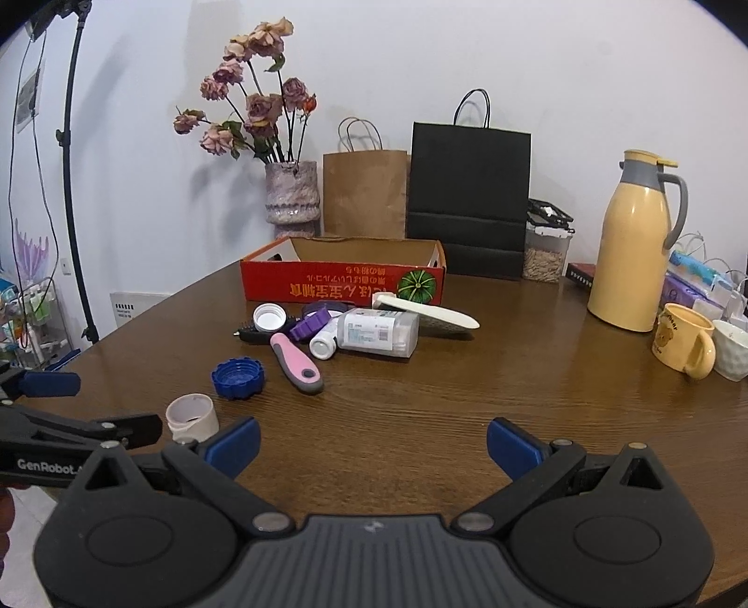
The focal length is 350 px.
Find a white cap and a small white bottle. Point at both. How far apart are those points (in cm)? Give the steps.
White cap: pixel (323, 345), depth ≈ 38.1 cm
Small white bottle: pixel (380, 332), depth ≈ 36.9 cm
Difference across the image ≈ 6.4 cm
Depth difference = 38.1 - 36.9 = 1.2 cm
Distance = sqrt(difference across the image^2 + depth difference^2) = sqrt(6.4^2 + 1.2^2) = 6.5 cm
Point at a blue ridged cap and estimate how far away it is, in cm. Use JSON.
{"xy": [237, 379], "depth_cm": 32.7}
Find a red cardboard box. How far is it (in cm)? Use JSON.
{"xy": [294, 269], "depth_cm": 51.9}
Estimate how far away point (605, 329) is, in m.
0.49
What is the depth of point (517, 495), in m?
0.06
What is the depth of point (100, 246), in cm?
103.5
